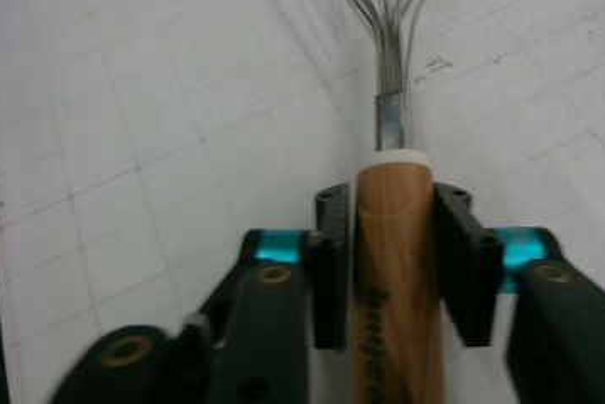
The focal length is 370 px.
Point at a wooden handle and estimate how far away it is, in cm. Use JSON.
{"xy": [397, 323], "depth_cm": 7.0}
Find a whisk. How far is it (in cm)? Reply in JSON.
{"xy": [394, 73], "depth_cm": 12.1}
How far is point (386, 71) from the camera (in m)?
0.12
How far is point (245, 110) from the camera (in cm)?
13.0
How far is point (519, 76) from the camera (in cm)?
12.9
